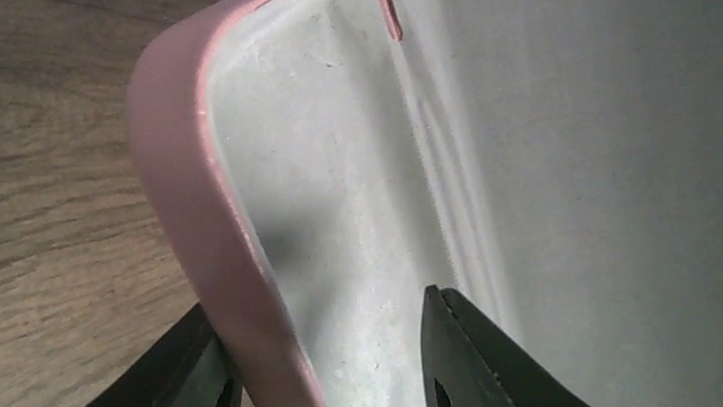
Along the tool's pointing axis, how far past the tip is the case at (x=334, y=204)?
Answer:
About 3.6 centimeters.
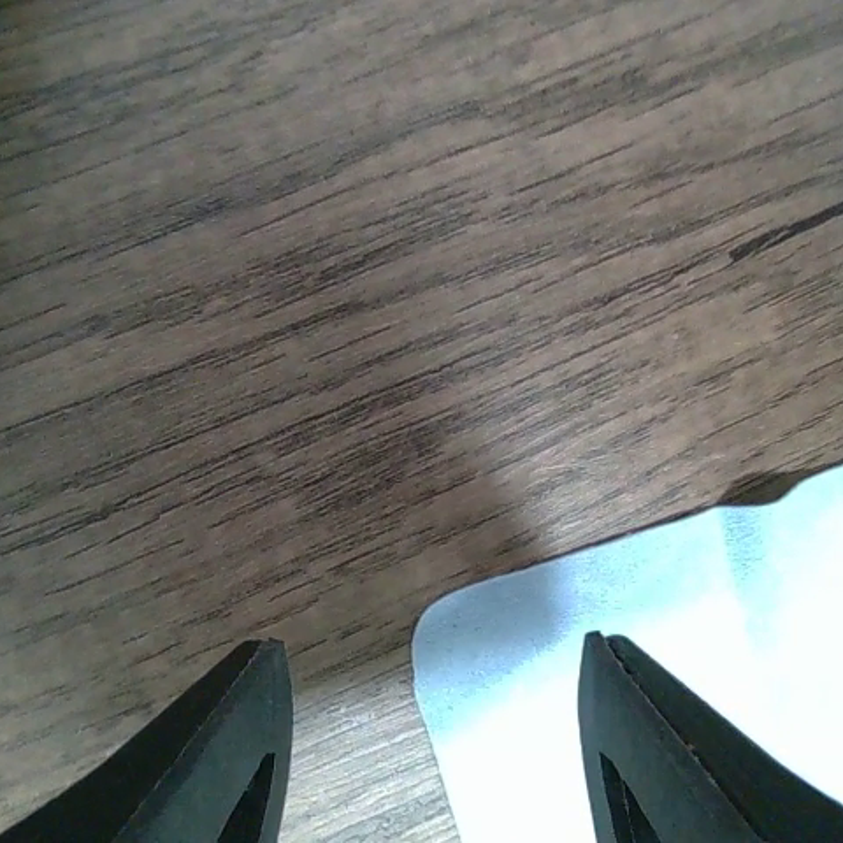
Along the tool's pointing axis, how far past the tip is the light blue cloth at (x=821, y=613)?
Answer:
About 1.9 centimeters.
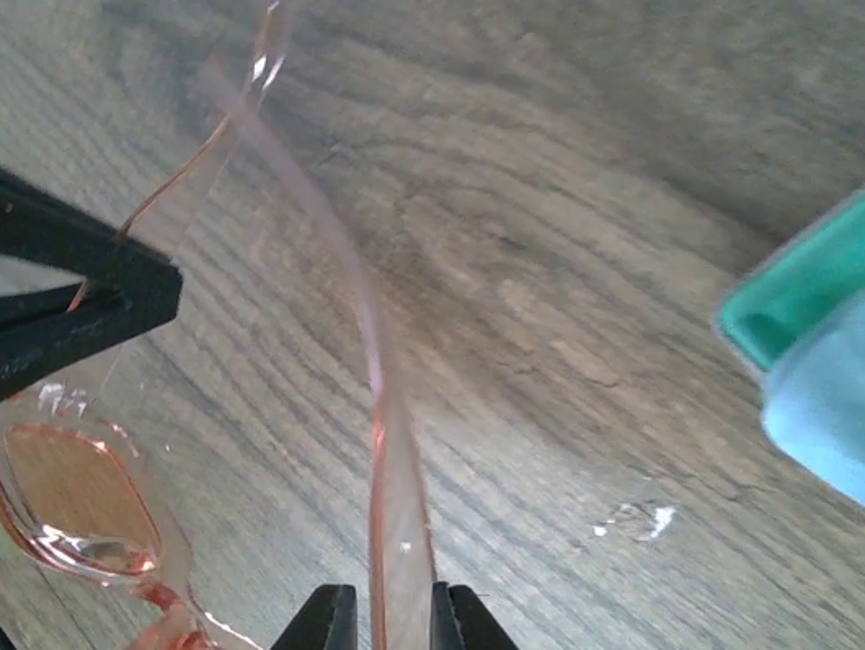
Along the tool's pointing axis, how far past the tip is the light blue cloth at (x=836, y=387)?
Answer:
About 6.6 centimeters.
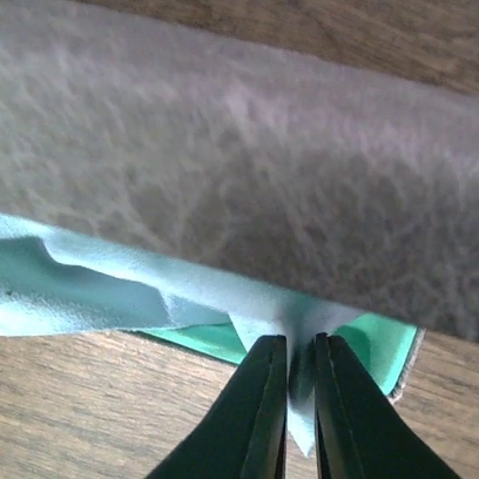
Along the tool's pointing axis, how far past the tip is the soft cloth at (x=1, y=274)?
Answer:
About 2.8 centimeters.
